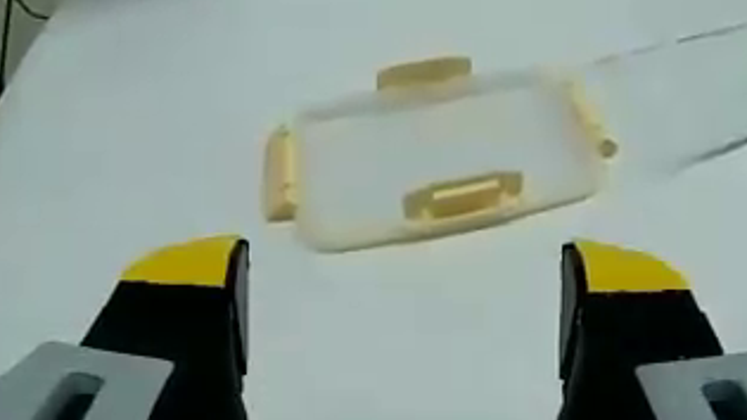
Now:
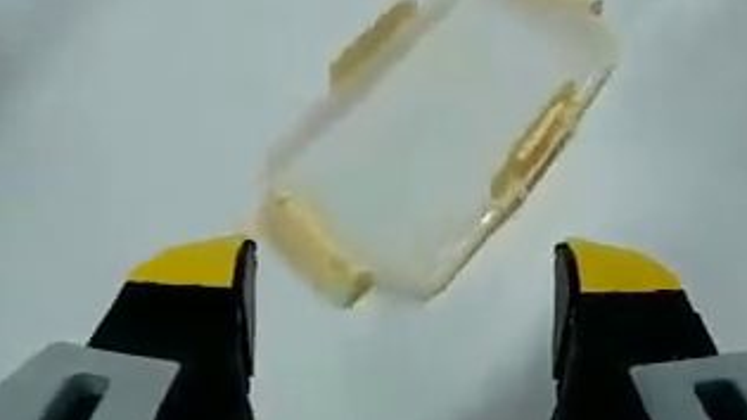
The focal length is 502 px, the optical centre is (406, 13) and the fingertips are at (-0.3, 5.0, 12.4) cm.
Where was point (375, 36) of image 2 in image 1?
[424, 72]
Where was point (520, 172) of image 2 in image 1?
[435, 211]
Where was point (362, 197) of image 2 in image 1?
[336, 165]
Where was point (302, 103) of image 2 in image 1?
[349, 88]
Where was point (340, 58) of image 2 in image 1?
[388, 69]
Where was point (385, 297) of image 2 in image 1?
[295, 231]
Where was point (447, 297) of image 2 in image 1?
[338, 261]
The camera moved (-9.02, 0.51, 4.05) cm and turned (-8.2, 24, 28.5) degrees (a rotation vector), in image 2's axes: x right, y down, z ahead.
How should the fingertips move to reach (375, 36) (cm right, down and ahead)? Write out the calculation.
In image 1: (424, 72)
Lens distortion: small
Without the rotation = (424, 72) rotated by (8.2, -24, -28.5) degrees = (224, 41)
Disparity in x = 224 − 375 = -151 px
Pixels from centre = 224 − 406 = -182 px
Depth = (focal length × move right − pixels from centre × move ahead) ÷ disparity = (502 × (-9.02) − (-182) × 4.05) ÷ (-151) = (-4528.04 − (-737.1)) ÷ (-151) = -3790.94 ÷ (-151) = 25.1 cm
Right of the camera = (x − centre x) × depth ÷ focal length = (375 − 406) × 25.1 ÷ 502 = -1.6 cm
Down from the camera = (y − centre y) × depth ÷ focal length = (36 − 13) × 25.1 ÷ 502 = 1.2 cm
From the fingertips = (right, down, depth) − fingertips = (-1.6, 1.2, 25.1) − (-0.3, 5.0, 12.4) = (-1.3, -3.8, 12.7) cm
Between the fingers? no
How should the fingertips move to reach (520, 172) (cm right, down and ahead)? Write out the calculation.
In image 1: (435, 211)
Lens distortion: small
Without the rotation = (435, 211) rotated by (8.2, -24, -28.5) degrees = (304, 152)
Disparity in x = 304 − 520 = -216 px
Pixels from centre = 304 − 406 = -102 px
Depth = (focal length × move right − pixels from centre × move ahead) ÷ disparity = (502 × (-9.02) − (-102) × 4.05) ÷ (-216) = (-4528.04 − (-413.1)) ÷ (-216) = -4114.94 ÷ (-216) = 19.1 cm
Right of the camera ≈ 4.6 cm
Down from the camera ≈ 6.4 cm
From the fingertips = (right, down, depth) − fingertips = (4.6, 6.4, 19.1) − (-0.3, 5.0, 12.4) = (4.9, 1.4, 6.7) cm
Between the fingers? no
